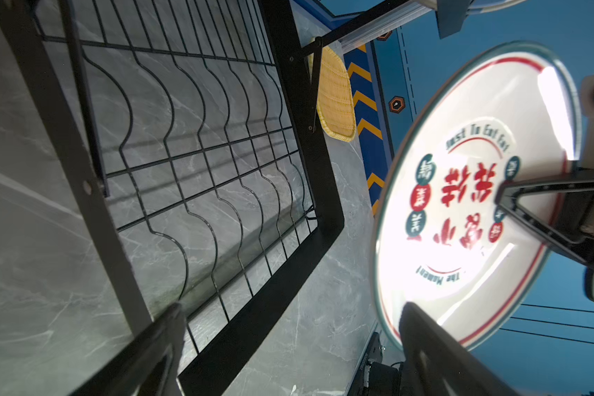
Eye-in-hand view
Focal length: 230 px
Q1. Is the tool tip left of the white plate at (496, 129)? Reply YES or NO.
A1. YES

Q2. Based on the wrist camera, what up or down move of the end effector aligns it with the white plate at (496, 129)?
A2. Up by 0.048 metres

Q3. What's the approach distance from the fingertips to the white plate at (496, 129)?
A3. 0.090 metres

